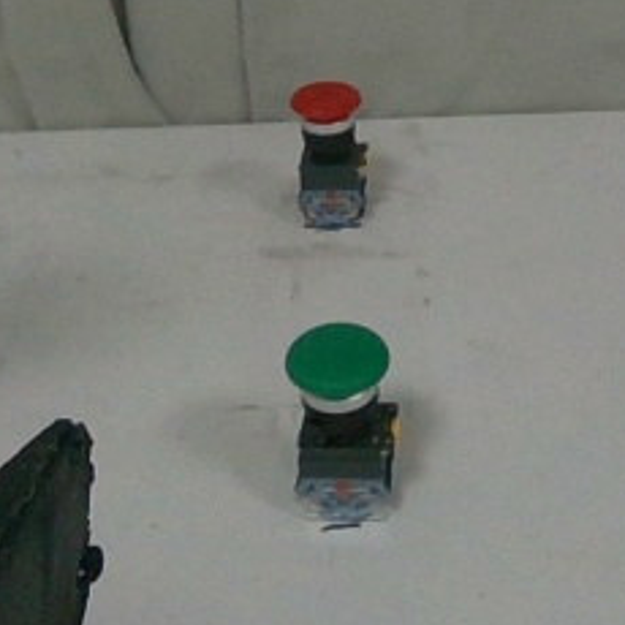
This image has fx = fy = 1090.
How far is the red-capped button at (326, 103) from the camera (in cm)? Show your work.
Real size ≈ 3.6 cm
Edge pixels: (292, 103), (360, 103)
Size in the image = 360 − 292 = 68 px
Distance = focal length × real size / size in the image = 1090 × 3.6 / 68 = 57.7 cm
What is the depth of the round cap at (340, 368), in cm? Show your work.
Real size ≈ 3.7 cm
Edge pixels: (286, 368), (387, 368)
Size in the image = 387 − 286 = 101 px
Distance = focal length × real size / size in the image = 1090 × 3.7 / 101 = 39.9 cm
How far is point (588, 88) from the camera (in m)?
0.713
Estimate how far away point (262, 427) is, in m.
0.479
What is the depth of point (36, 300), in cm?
56.6
